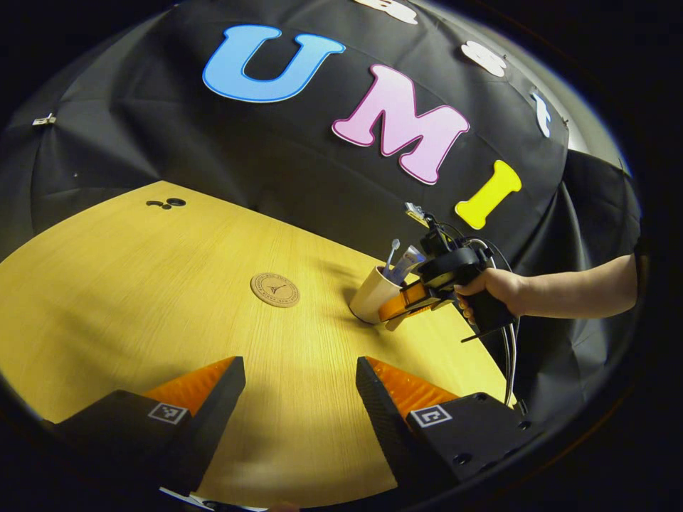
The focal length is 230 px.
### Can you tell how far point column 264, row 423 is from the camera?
6.3 inches

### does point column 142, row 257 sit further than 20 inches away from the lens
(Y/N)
N

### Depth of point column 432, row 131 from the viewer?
20.8 inches

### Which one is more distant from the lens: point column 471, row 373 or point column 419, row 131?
Point column 419, row 131

